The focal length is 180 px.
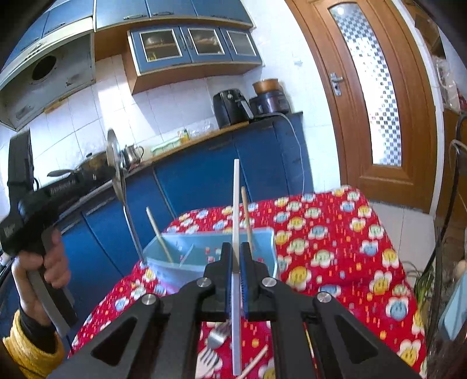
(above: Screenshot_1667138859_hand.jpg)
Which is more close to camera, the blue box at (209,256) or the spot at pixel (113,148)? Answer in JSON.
{"result": "spot at pixel (113,148)"}

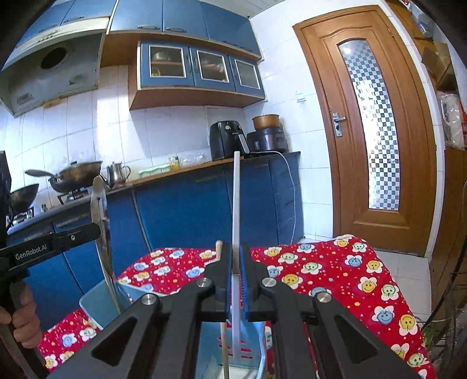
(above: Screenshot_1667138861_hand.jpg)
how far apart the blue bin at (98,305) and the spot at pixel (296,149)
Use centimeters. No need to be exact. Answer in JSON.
{"result_cm": 153}

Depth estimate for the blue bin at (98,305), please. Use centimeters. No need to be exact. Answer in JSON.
{"result_cm": 14}

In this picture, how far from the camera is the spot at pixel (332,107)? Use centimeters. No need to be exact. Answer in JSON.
{"result_cm": 103}

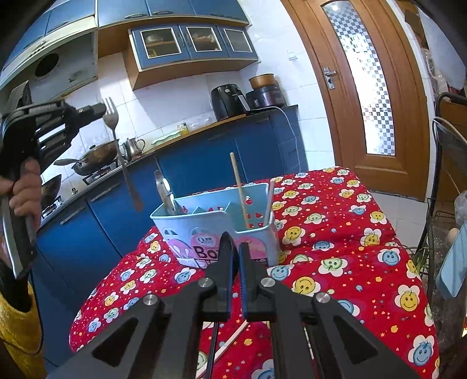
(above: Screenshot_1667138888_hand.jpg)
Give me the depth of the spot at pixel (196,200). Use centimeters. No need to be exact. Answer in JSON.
{"result_cm": 30}

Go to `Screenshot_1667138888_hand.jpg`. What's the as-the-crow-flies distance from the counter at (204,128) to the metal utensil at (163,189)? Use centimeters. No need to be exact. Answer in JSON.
{"result_cm": 66}

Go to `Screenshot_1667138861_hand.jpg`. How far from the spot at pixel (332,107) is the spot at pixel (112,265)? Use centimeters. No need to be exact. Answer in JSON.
{"result_cm": 145}

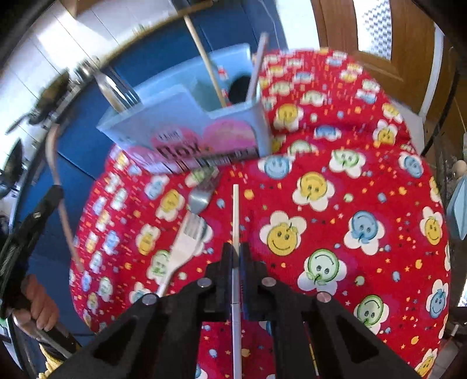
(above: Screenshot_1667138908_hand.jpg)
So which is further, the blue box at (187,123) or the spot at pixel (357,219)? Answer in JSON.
{"result": "blue box at (187,123)"}

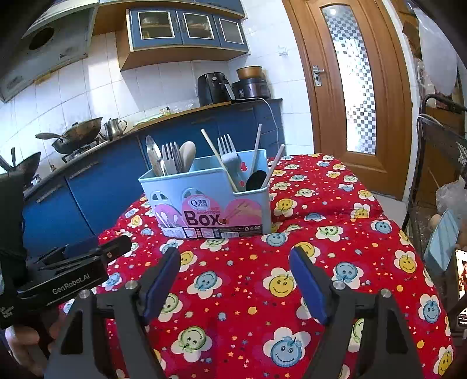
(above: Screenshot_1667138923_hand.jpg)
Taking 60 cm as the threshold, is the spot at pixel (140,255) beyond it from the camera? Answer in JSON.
{"result": false}

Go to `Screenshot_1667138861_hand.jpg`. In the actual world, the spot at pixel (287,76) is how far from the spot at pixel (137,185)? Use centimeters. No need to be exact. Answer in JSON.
{"result_cm": 141}

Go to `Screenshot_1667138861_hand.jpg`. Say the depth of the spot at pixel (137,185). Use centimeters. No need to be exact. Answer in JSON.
{"result_cm": 63}

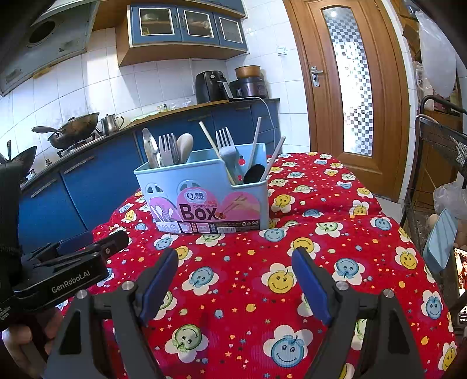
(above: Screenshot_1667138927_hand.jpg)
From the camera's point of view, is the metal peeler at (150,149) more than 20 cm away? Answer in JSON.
{"result": true}

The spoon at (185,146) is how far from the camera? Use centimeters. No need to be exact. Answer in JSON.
{"result_cm": 23}

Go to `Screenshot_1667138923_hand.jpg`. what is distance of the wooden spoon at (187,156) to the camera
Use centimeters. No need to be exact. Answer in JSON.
{"result_cm": 23}

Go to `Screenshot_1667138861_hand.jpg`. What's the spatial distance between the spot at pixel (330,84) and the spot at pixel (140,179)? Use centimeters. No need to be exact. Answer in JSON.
{"result_cm": 137}

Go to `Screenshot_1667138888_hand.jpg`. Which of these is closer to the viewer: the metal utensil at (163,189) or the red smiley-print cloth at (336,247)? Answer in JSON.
{"result": "red smiley-print cloth"}

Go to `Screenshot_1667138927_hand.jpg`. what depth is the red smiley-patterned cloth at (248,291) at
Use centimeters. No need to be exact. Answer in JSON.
{"result_cm": 16}

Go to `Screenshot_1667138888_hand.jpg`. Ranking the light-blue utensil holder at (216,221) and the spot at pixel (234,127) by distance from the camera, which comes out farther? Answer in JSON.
{"result": "spot at pixel (234,127)"}

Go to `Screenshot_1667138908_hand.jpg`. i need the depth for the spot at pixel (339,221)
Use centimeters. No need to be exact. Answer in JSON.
{"result_cm": 14}

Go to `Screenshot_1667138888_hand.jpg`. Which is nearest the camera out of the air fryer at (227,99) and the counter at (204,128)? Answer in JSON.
{"result": "counter"}

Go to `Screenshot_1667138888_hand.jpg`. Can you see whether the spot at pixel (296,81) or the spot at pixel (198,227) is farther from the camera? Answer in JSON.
{"result": "spot at pixel (296,81)"}

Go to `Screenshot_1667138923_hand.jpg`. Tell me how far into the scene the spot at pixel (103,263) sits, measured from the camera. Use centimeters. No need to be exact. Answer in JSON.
{"result_cm": 10}

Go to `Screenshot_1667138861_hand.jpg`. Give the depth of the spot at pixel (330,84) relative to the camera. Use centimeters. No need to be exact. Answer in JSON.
{"result_cm": 96}

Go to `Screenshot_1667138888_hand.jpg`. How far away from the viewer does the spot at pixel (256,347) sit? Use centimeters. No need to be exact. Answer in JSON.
{"result_cm": 14}

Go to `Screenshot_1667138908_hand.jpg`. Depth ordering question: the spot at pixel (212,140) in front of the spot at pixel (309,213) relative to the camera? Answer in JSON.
{"result": false}

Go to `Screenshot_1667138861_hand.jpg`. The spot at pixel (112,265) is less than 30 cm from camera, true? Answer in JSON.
{"result": true}

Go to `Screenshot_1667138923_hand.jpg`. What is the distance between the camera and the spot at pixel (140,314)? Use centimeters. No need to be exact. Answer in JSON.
{"result_cm": 6}

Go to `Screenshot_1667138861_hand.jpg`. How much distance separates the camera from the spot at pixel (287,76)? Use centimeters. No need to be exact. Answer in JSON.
{"result_cm": 118}

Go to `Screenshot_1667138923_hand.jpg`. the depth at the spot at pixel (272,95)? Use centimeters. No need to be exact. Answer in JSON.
{"result_cm": 139}

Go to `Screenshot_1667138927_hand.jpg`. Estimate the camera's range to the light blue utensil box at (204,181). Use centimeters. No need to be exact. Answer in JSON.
{"result_cm": 22}

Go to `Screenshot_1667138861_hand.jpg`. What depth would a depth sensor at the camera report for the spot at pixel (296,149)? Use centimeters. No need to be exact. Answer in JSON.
{"result_cm": 138}

